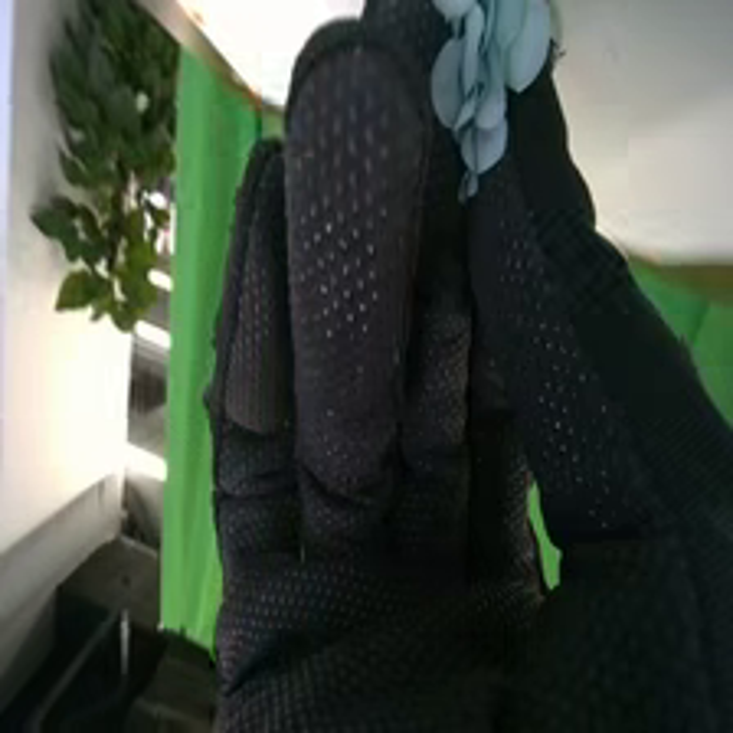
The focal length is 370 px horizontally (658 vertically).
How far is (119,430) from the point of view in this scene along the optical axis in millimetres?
3341

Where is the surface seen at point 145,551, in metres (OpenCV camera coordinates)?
(-2.018, 0.946, 3.298)

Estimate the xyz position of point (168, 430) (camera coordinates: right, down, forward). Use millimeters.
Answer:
(-705, 130, 1287)

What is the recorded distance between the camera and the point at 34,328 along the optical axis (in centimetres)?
242.0

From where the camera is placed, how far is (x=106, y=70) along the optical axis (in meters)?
2.263

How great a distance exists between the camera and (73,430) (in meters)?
2.855

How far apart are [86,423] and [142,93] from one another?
1.601 metres

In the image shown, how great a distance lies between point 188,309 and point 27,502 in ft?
7.817

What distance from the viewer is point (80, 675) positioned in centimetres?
266.9

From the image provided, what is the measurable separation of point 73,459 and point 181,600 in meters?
2.232

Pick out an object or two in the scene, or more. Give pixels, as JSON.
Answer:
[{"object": "pale blue flower", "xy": [485, 83]}]

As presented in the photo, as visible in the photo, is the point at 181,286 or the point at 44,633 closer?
the point at 181,286

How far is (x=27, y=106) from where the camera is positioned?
2.197m

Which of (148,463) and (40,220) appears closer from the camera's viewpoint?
(40,220)

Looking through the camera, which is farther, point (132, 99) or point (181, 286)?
point (132, 99)

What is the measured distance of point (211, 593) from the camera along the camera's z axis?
54.60 inches

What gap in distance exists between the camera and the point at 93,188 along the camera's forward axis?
2.461 m

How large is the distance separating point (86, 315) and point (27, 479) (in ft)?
2.413
